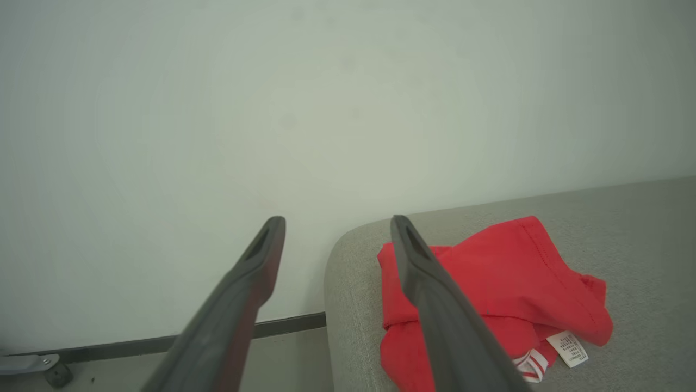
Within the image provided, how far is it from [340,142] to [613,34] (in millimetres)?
530

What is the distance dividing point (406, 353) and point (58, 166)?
0.64 metres

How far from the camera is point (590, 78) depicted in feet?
1.56

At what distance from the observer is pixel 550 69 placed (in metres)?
0.46

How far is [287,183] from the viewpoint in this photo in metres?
0.51

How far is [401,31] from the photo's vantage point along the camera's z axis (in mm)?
416

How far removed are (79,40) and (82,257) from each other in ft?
1.34

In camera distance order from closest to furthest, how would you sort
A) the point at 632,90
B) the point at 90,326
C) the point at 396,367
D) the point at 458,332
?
the point at 458,332 < the point at 396,367 < the point at 632,90 < the point at 90,326

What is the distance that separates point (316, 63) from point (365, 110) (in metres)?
0.11

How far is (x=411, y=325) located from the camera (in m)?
0.23

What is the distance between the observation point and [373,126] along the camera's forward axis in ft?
1.57

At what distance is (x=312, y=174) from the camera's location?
1.665ft

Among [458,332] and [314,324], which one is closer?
[458,332]

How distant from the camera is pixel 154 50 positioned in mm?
390

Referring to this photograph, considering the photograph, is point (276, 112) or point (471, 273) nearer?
point (471, 273)

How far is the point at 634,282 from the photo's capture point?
0.873 feet

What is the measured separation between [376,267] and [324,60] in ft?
1.09

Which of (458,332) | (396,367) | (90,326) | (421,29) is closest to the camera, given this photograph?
(458,332)

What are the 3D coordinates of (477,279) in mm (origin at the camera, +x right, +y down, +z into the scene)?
(111, 56, 227)

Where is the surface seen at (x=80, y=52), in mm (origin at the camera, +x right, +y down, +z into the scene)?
(-405, -243, 375)

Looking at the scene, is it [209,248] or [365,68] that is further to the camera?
[209,248]

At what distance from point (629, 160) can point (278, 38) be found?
77.8 cm

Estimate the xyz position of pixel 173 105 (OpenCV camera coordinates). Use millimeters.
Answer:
(-287, -178, 427)
